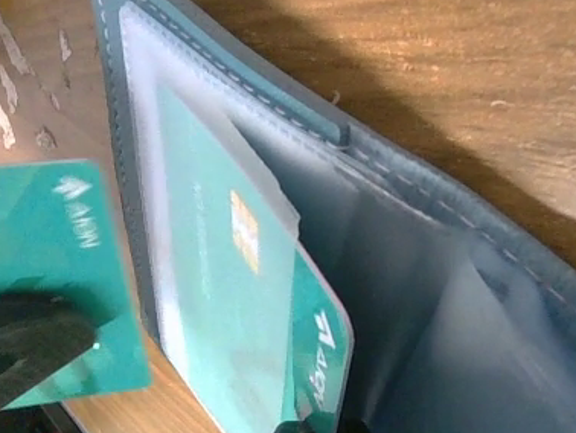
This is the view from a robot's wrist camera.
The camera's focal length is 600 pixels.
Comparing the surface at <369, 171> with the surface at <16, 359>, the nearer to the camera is the surface at <369, 171>.
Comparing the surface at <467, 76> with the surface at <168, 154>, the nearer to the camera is the surface at <467, 76>.
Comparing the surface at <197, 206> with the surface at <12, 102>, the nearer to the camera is the surface at <197, 206>.
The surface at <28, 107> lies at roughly 192mm from the camera.
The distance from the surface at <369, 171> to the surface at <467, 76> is 15mm.
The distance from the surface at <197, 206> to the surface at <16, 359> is 58mm.
